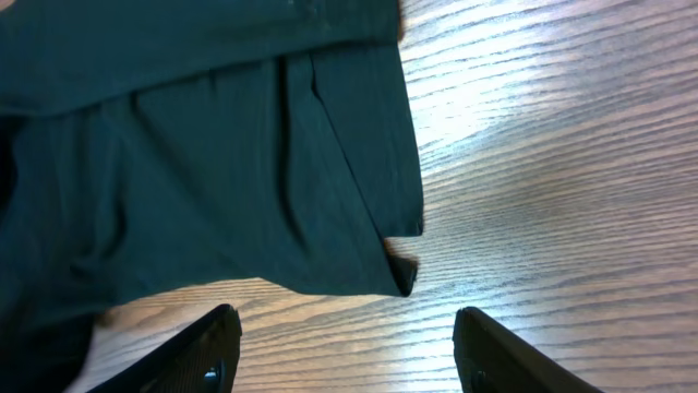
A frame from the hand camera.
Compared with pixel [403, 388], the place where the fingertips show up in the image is higher.
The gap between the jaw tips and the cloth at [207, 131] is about 21.7cm.
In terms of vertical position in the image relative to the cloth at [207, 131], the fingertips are further down.
